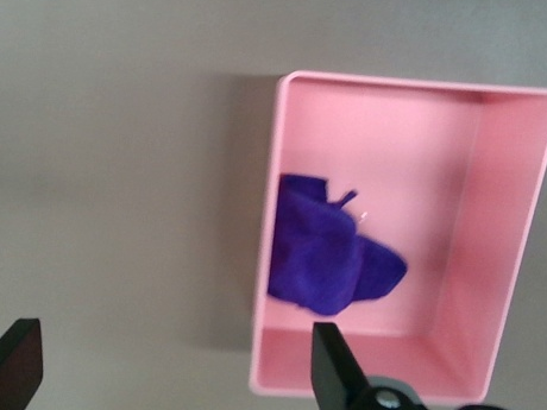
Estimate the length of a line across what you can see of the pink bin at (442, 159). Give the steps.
Actual size ≈ 32.2 cm
Opposite edges: (395, 377), (417, 81)
Apparent size = √((417 − 395)² + (377 − 81)²) = 297 px
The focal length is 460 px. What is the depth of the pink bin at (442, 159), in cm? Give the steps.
Distance from the camera = focal length × actual size / apparent size = 460 × 32.2 / 297 = 49.9 cm
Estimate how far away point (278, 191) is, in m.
0.500
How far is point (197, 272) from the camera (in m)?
0.542
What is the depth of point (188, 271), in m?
0.541
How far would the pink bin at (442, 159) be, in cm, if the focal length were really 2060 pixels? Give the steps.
Distance from the camera = focal length × actual size / apparent size = 2060 × 32.2 / 297 = 223.3 cm
